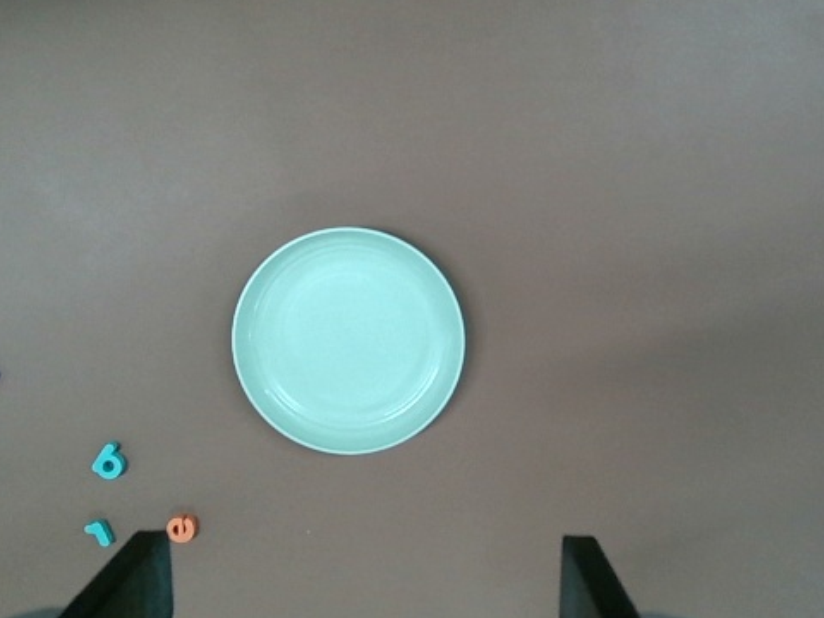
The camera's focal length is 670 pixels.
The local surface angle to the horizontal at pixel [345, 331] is 1°.
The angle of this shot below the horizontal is 81°.
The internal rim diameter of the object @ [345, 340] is 19 cm.
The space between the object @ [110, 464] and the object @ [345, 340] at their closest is 14 cm.
